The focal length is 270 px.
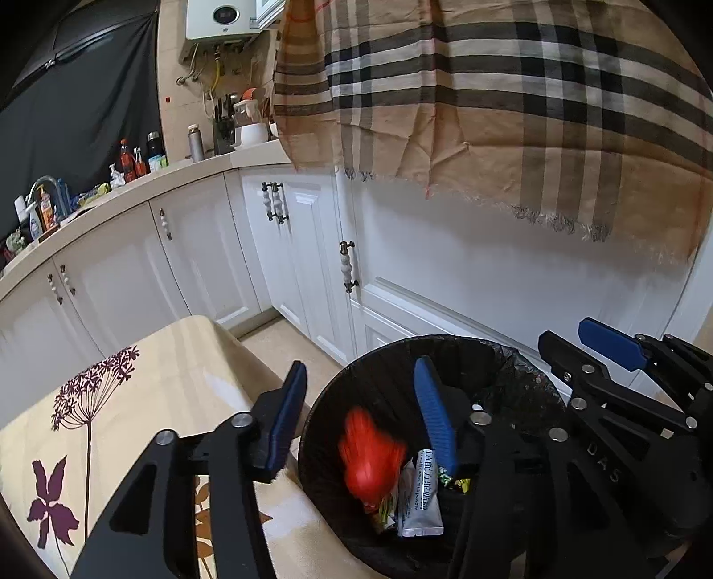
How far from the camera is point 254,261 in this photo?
1085mm

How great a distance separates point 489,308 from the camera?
38.0 cm

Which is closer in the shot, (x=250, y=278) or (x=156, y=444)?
(x=156, y=444)

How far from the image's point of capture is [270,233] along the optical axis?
86.3cm

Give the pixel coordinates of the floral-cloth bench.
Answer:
(134, 400)

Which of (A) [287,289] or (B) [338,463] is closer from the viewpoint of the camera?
(B) [338,463]

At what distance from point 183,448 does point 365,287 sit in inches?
21.29

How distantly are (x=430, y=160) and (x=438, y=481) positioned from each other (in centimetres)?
36.7

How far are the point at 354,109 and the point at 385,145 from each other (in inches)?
3.28

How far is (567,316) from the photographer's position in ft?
0.928

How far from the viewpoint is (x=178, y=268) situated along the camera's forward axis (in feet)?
2.821

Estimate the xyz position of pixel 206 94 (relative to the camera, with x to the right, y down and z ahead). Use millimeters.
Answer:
(-828, -1103, 980)

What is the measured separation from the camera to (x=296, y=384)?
10.1 cm

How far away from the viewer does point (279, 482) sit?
5.24 inches

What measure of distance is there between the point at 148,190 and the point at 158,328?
1.760 feet

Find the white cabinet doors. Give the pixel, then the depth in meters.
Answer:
(307, 249), 0.720 meters

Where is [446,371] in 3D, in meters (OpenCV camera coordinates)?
(0.114, 0.096, 0.342)

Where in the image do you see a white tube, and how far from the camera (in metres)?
(419, 498), 0.235 metres

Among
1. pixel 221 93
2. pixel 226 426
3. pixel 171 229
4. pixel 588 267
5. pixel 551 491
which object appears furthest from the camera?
pixel 221 93

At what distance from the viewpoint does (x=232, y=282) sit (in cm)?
105.2
